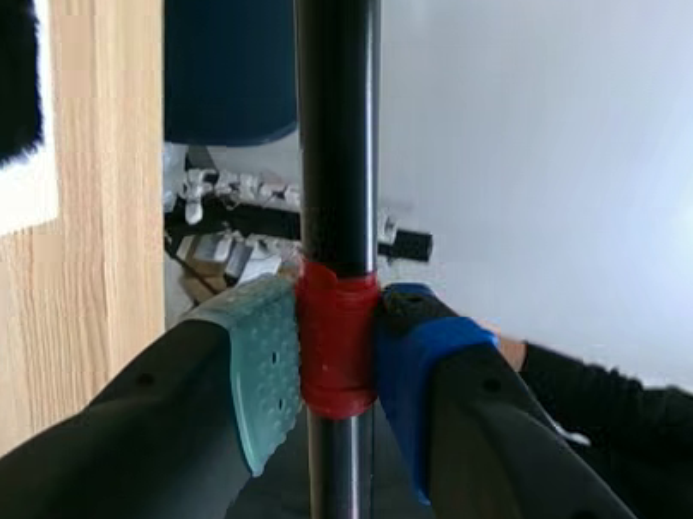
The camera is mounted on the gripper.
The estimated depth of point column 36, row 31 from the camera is 10.3 inches.
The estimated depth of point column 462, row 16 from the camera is 54.9 inches.
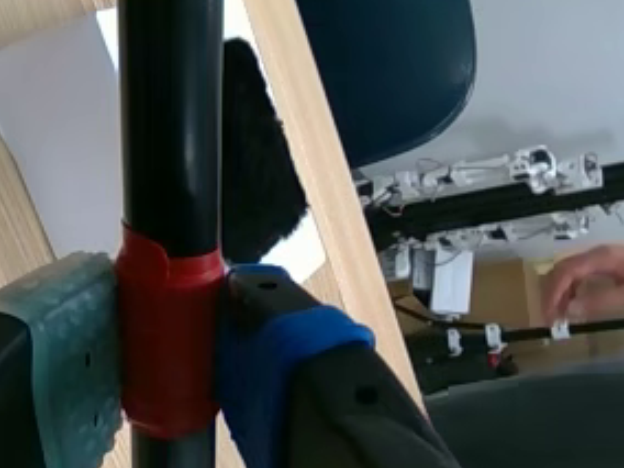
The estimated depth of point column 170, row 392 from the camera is 4.8 inches.
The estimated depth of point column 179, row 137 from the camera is 4.3 inches.
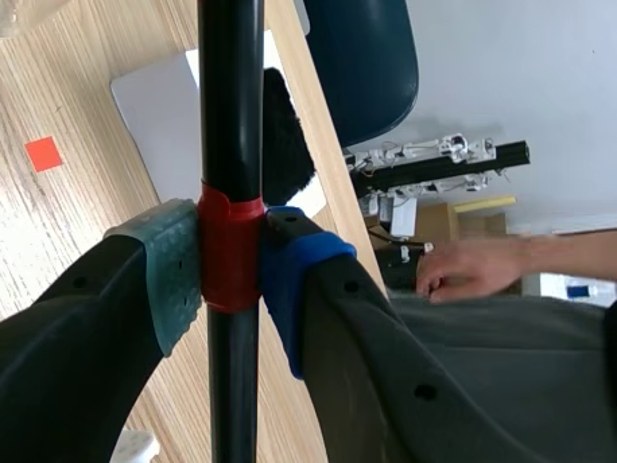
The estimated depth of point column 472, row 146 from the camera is 76.9 inches.
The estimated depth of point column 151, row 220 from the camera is 4.2 inches.
